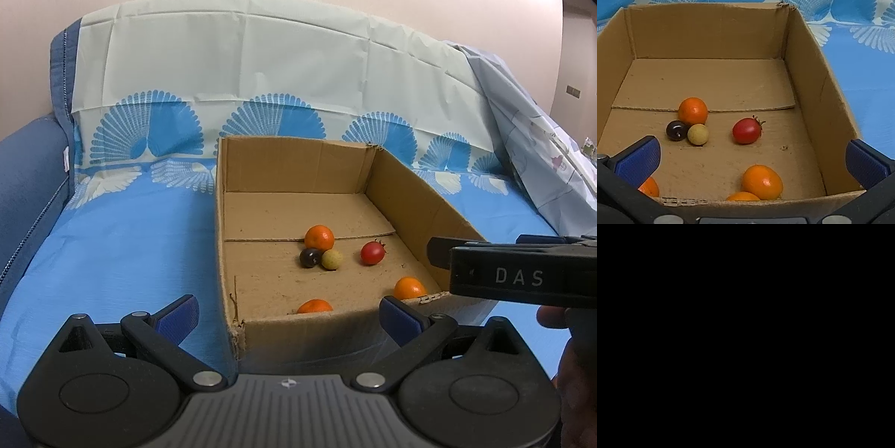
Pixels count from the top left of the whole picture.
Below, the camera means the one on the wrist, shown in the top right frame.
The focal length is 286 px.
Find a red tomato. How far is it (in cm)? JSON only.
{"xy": [747, 131], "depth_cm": 33.3}
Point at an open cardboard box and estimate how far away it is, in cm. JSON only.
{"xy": [810, 61], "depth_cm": 35.5}
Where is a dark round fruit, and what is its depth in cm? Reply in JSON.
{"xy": [676, 131], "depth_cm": 33.5}
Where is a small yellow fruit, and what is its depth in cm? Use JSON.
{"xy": [698, 134], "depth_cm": 33.1}
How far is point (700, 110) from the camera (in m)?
0.349
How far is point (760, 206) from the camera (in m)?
0.166
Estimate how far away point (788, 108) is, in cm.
39.4
